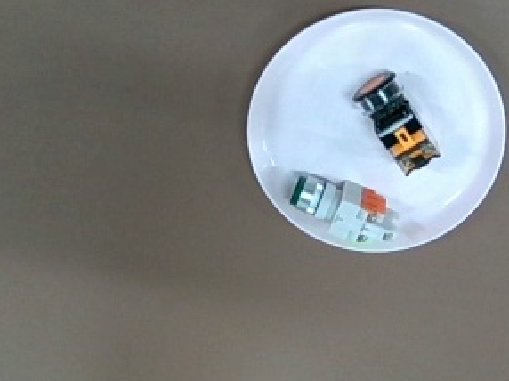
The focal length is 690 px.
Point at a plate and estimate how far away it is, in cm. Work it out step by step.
Location: (307, 129)
Opposite edges: (248, 130), (504, 130)
Size in pixels = 504 - 248 = 256 px
True size ≈ 18.4 cm
Distance = focal length × true size / size in pixels = 690 × 18.4 / 256 = 49.6 cm
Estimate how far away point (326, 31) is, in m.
0.479
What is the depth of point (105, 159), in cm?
54.2
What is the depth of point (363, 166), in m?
0.518
